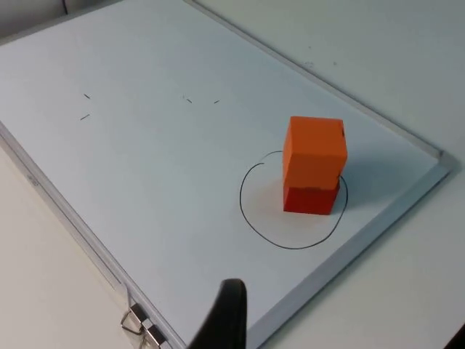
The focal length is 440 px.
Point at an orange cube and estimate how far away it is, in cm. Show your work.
Location: (315, 150)
Opposite edges: (313, 187), (317, 118)
Size in the image = √((317 - 313)² + (187 - 118)²) = 69 px
True size ≈ 6.6 cm
Distance from the camera = focal length × true size / size in the image = 440 × 6.6 / 69 = 42.1 cm
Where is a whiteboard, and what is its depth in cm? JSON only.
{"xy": [142, 109], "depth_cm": 57.9}
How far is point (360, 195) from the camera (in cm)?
49.8
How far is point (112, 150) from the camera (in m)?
0.529
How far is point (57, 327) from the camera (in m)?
0.396
